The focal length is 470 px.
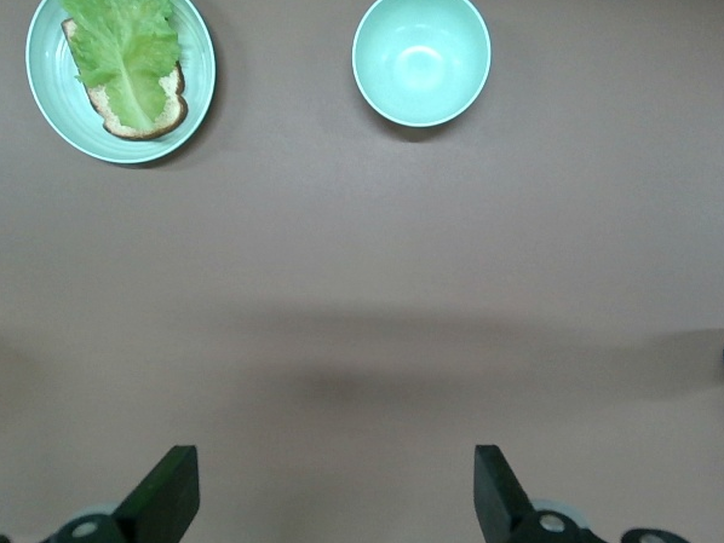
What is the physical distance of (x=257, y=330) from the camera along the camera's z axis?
55.7 cm

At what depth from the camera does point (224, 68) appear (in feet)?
1.698

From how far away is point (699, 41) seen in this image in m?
0.499

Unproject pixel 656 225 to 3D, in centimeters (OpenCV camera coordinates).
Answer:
(33.4, -5.2, 52.5)

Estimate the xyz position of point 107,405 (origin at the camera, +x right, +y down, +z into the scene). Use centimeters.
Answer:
(-31.4, 16.6, 57.6)

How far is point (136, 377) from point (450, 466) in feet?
1.313

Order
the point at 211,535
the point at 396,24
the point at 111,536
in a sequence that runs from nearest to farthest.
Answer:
the point at 111,536
the point at 396,24
the point at 211,535

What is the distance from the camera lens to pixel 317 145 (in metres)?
0.526

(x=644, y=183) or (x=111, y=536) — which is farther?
(x=644, y=183)

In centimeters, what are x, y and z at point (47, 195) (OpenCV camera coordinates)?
(-36.3, -8.8, 54.3)

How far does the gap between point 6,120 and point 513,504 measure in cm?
64.9

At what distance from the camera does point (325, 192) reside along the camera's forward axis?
532mm

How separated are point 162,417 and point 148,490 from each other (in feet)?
1.666

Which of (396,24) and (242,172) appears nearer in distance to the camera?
(396,24)

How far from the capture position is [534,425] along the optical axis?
1.841 ft

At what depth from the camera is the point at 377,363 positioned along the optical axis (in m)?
0.557

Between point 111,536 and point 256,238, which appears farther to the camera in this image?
point 256,238

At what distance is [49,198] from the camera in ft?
1.783

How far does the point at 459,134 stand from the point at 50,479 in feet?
2.158

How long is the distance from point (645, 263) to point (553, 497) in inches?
12.10

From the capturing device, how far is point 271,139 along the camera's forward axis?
1.726ft

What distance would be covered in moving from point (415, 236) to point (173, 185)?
282 millimetres

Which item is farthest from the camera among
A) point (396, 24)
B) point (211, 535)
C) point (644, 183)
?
point (211, 535)
